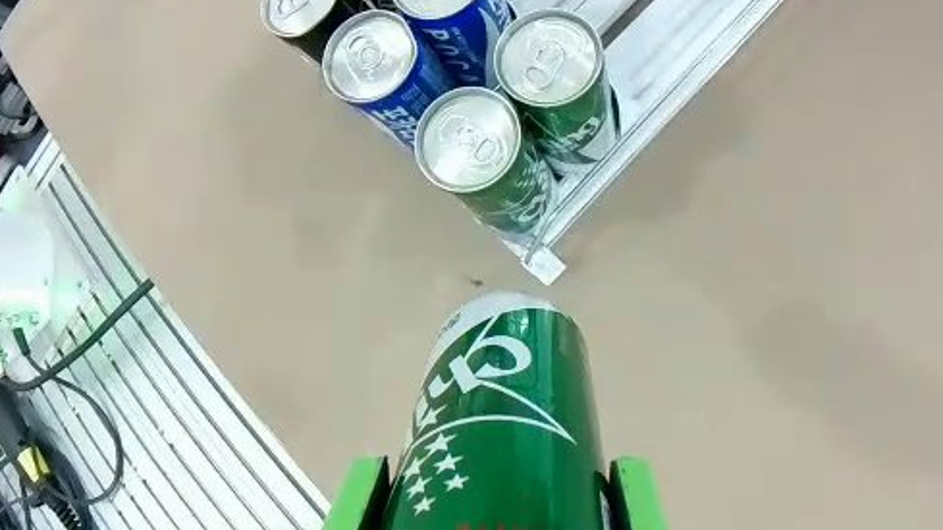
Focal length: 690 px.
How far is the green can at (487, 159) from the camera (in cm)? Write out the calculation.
True size: about 4.7 cm
Edge pixels: (459, 197), (520, 118)
Apparent size = sqrt((520 - 459)^2 + (197 - 118)^2) = 100 px
Distance = focal length * true size / apparent size = 690 * 4.7 / 100 = 32.4 cm
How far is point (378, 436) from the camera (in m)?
0.47
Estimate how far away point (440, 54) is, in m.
0.37
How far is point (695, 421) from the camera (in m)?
0.42
